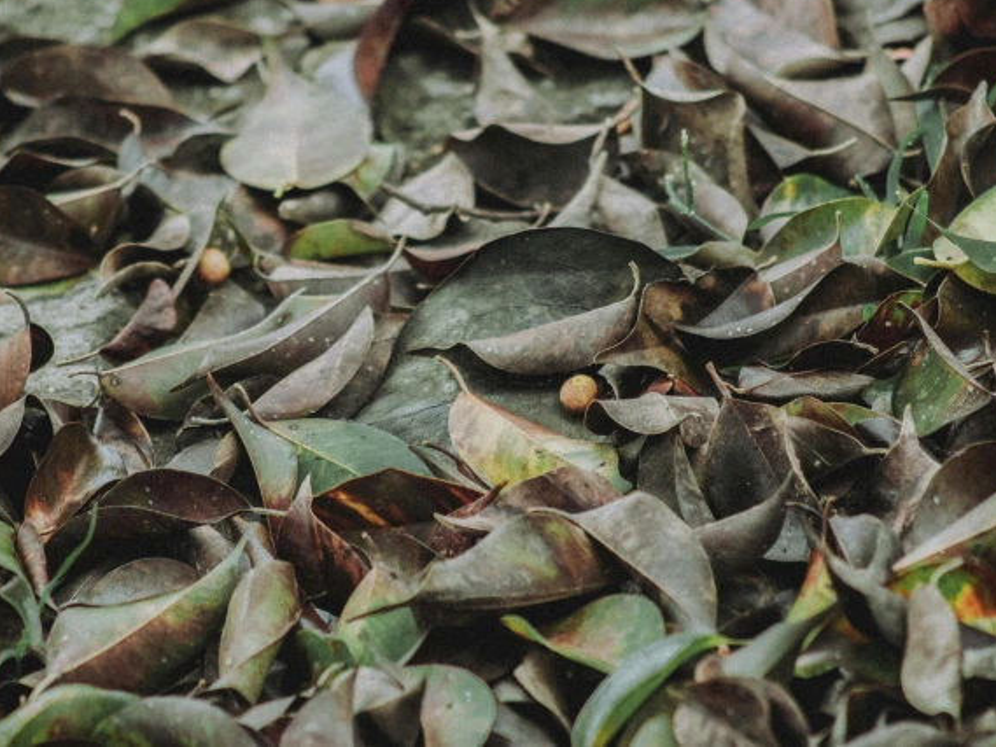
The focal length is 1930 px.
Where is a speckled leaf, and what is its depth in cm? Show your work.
Pixel: (937, 385)
Edges: (914, 317), (949, 424)
Apparent size = √((949 - 914)² + (424 - 317)²) = 113 px
Real size ≈ 3.0 cm
Distance = focal length · real size / apparent size = 1930 · 3.0 / 113 = 51.2 cm
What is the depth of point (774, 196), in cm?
59.2
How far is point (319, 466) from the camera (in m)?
0.516
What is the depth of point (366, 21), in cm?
68.9
